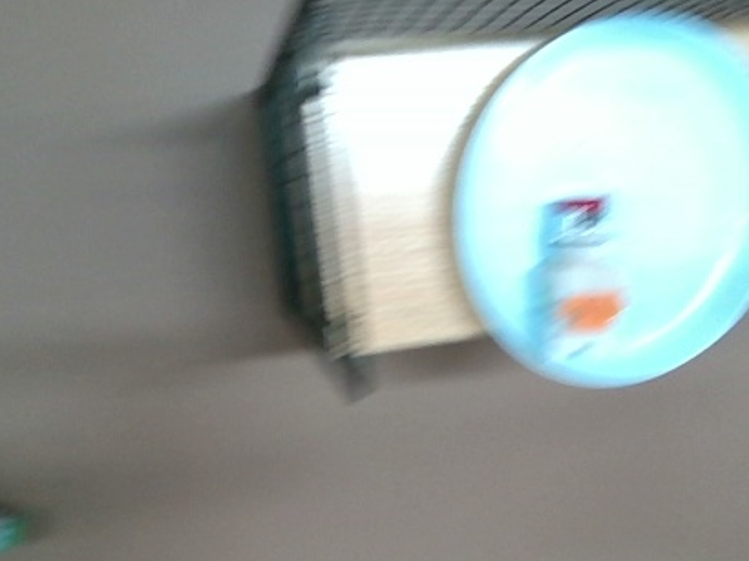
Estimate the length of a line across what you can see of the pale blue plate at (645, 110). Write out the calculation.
Physical span ≈ 18.6 cm
Edges: (622, 17), (622, 384)
Apparent span = 384 − 17 = 367 px
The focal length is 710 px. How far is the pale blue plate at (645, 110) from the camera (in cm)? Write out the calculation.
Depth = focal length × physical span / apparent span = 710 × 18.6 / 367 = 36.0 cm
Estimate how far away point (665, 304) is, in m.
0.40
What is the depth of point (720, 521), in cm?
64.5
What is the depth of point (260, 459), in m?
0.54
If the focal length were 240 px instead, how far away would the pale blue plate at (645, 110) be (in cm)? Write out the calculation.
Depth = focal length × physical span / apparent span = 240 × 18.6 / 367 = 12.2 cm
